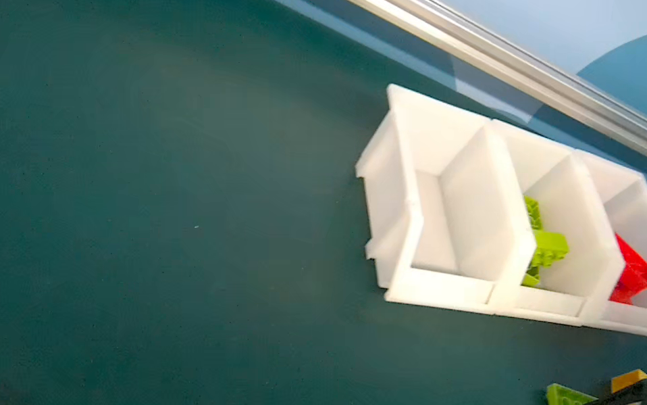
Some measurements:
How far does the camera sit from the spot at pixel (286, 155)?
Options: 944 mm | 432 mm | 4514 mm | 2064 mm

432 mm

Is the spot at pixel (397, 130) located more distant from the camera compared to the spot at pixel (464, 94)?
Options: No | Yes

No

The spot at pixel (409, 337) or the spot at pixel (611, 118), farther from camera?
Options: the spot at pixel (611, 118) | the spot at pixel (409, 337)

the spot at pixel (611, 118)

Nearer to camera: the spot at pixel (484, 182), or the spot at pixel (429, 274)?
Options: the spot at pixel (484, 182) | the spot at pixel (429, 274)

the spot at pixel (429, 274)

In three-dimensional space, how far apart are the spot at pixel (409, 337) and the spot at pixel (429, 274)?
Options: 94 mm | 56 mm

56 mm

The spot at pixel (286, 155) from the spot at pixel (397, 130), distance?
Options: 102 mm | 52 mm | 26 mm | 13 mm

102 mm

